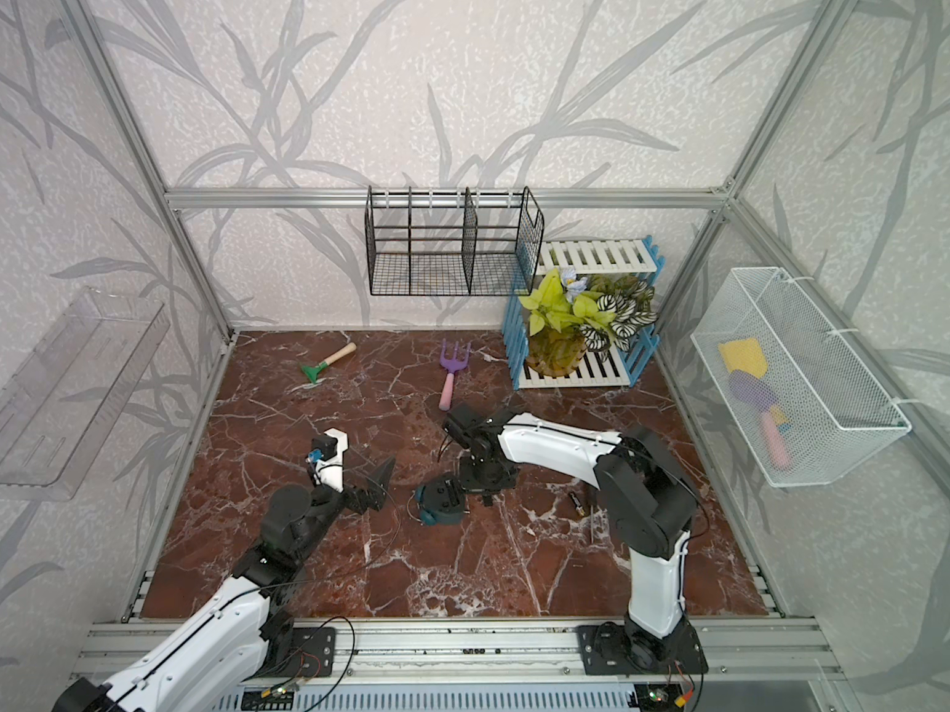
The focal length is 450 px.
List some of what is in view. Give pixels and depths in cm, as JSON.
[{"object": "teal alarm clock", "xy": [440, 502], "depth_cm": 86.9}, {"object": "purple pink garden fork", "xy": [451, 364], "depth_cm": 115.5}, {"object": "blue white slatted crate shelf", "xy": [623, 367], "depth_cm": 112.4}, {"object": "green rake wooden handle", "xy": [314, 371], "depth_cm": 114.3}, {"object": "glass vase with plants", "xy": [569, 313], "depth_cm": 93.9}, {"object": "yellow sponge", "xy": [753, 363], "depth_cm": 88.3}]
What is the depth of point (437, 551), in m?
0.865
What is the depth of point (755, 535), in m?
0.921
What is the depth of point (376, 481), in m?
0.692
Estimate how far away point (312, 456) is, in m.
0.650
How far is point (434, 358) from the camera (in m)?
1.170
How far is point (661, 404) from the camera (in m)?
1.081
